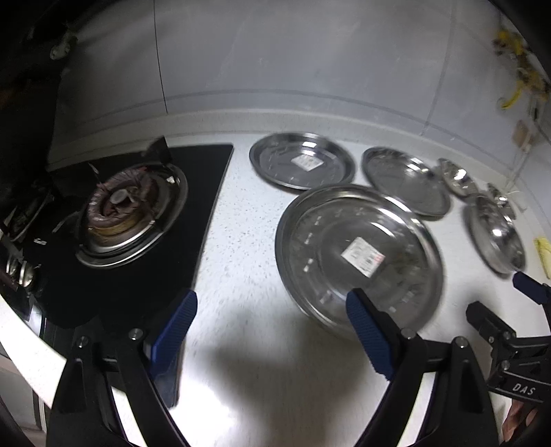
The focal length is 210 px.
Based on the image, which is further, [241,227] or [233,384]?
[241,227]

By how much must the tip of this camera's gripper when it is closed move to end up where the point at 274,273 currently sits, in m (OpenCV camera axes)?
(0.002, 0.004, 0.056)

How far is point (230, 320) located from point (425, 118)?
0.48 m

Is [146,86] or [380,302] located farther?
[146,86]

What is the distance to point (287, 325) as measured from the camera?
15.7cm

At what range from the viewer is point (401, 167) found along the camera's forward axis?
32.6 centimetres

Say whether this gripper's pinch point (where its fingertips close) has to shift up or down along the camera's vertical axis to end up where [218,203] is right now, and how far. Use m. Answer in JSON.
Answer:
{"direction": "up", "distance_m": 0.066}

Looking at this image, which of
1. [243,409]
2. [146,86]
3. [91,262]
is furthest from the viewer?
[146,86]

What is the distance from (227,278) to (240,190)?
4.63 inches

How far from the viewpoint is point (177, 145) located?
1.079 ft

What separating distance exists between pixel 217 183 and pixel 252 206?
0.06 metres

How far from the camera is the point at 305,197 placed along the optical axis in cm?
22.3

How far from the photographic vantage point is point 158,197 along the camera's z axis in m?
0.23

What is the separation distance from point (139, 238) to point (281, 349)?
0.17 metres

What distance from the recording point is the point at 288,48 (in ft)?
0.80

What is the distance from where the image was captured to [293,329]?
0.15 metres

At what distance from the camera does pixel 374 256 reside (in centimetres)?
20.1

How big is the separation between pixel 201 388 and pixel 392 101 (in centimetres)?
48.5

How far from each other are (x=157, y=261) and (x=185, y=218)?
59 millimetres

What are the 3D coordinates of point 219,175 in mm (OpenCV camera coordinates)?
(-68, -71, 267)

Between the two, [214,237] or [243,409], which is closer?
[243,409]

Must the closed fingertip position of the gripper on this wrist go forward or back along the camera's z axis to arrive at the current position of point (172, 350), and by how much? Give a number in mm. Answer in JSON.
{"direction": "back", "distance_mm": 58}

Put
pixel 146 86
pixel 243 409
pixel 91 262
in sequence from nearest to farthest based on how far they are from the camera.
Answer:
pixel 243 409
pixel 91 262
pixel 146 86

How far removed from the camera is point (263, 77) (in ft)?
0.94

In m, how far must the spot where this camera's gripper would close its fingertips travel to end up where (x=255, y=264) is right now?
0.06

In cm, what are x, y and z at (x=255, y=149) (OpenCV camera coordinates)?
(-2.5, -11.8, 29.6)

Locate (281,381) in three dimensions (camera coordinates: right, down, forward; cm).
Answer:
(0.7, 11.1, 12.7)
